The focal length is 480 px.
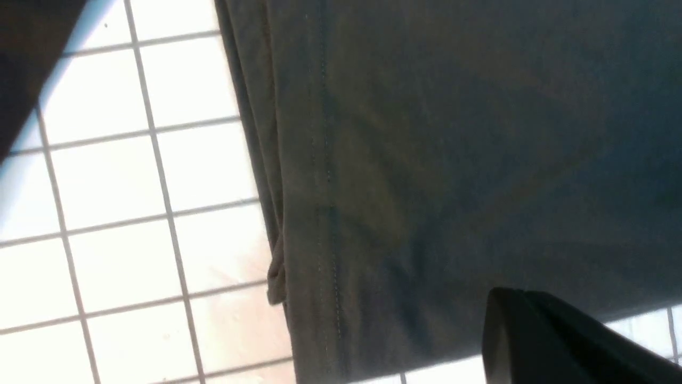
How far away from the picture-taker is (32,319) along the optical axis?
8.63 inches

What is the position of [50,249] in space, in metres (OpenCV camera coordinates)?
(-0.131, 0.023, 0.217)

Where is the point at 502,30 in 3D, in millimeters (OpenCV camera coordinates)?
(72, -76, 219)

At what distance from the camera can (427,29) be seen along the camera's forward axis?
21.6 centimetres

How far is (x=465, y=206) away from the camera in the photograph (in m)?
0.227

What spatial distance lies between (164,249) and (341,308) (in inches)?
3.40

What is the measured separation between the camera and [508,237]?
0.230 meters

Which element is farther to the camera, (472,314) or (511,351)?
(472,314)

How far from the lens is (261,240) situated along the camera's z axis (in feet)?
0.734

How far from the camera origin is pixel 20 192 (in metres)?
0.214

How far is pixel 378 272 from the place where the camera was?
0.227m

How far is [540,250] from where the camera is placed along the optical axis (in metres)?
0.231

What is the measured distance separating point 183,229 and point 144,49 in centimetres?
8.1

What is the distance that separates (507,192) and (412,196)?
0.149 feet

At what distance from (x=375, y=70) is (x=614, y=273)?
0.151 m

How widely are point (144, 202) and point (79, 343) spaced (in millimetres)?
72

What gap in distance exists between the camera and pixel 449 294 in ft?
0.756

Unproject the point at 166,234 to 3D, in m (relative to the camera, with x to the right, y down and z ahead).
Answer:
(-0.080, 0.017, 0.220)

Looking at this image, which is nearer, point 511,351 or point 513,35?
point 511,351

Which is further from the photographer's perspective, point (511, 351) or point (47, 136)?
point (47, 136)

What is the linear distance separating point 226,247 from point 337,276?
5.3 centimetres
